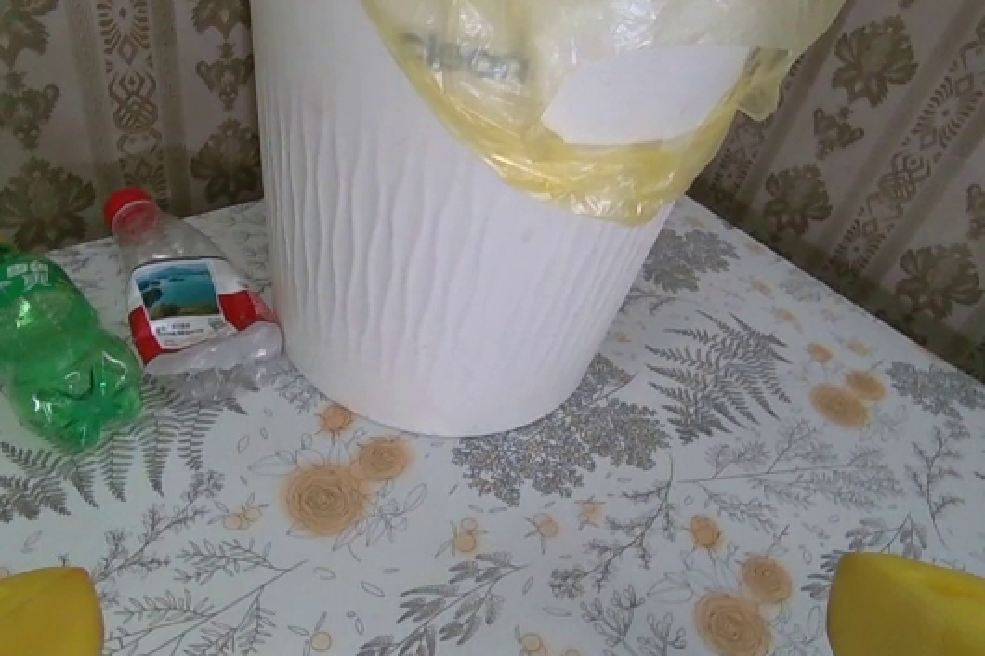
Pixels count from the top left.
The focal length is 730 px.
State whether the yellow liner @ <588, 108> appears left or right of the gripper. Tell me briefly. Right, no doubt.
Please tell me if, in the camera image, the end effector must shift up or down to be aimed at the yellow liner @ <588, 108>. Answer in a sentence. Shift up.
Teleop check — nudging the hand 0.5 metres forward, would it still be short of the yellow liner @ <588, 108>? No.
